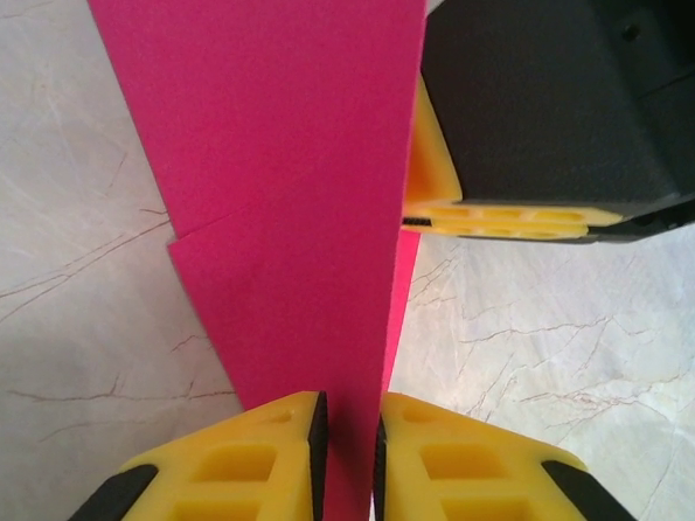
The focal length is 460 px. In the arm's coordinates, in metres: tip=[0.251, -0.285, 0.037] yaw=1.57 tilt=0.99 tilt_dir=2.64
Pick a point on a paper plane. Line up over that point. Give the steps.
Paper plane: pixel (292, 171)
Spot straight below the gripper: (347, 415)
Offset right in the picture ≈ -0.019 m
Offset up in the picture ≈ 0.048 m
Picture right, in the arm's axes = (cos(yaw), sin(yaw)) = (cos(1.57), sin(1.57)) = (0.001, 1.000)
Picture up, in the arm's axes = (-sin(yaw), cos(yaw)) = (-1.000, 0.001)
Move = offset right · picture right + offset up · picture up = -0.019 · (0.001, 1.000) + 0.048 · (-1.000, 0.001) = (-0.048, -0.019) m
New position = tip + move = (0.251, -0.285) + (-0.048, -0.019) = (0.203, -0.304) m
Length of the move = √((-0.048)² + (-0.019)²) = 0.052 m
Lined up before moving (within 0.02 m)? 0.052 ≥ 0.02, so no
